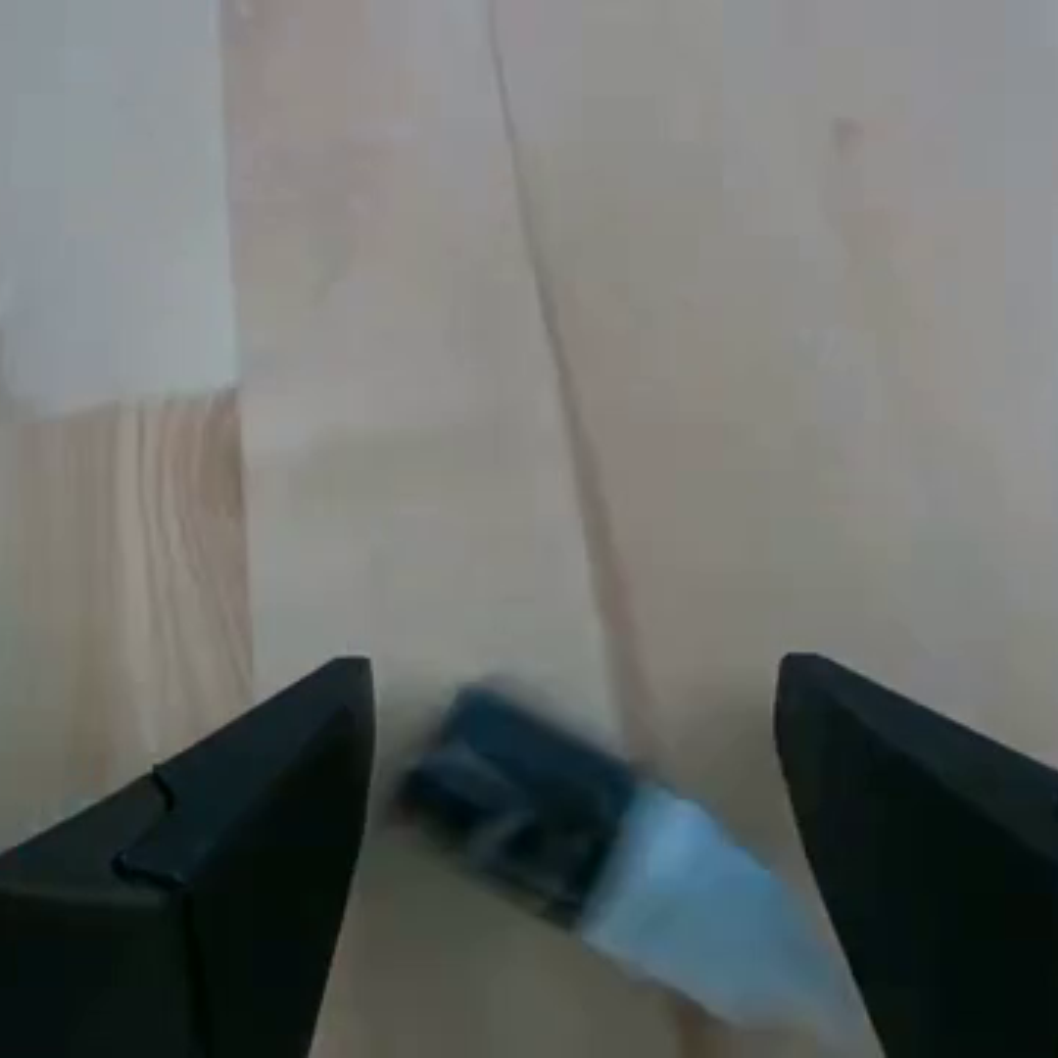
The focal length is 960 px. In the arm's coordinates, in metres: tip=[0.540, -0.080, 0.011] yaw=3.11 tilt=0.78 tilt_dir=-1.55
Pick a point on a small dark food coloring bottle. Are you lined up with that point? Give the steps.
Small dark food coloring bottle: pixel (548, 830)
Where the gripper would land if lowered vertically: (580, 721)
Gap right in the picture ~ -0.004 m
Gap up in the picture ~ -0.014 m
Picture right, in the arm's axes = (cos(yaw), sin(yaw)) = (cos(3.11), sin(3.11)) = (-1.000, 0.032)
Picture up, in the arm's axes = (-sin(yaw), cos(yaw)) = (-0.032, -1.000)
Move = gap right * picture right + gap up * picture up = -0.004 * (-1.000, 0.032) + (-0.014) * (-0.032, -1.000) = (0.004, 0.014) m
New position = tip + move = (0.540, -0.080) + (0.004, 0.014) = (0.544, -0.066) m
Length of the move = sqrt(0.004**2 + 0.014**2) = 0.015 m
Lined up (within 0.02 m)? 0.015 < 0.02, so yes
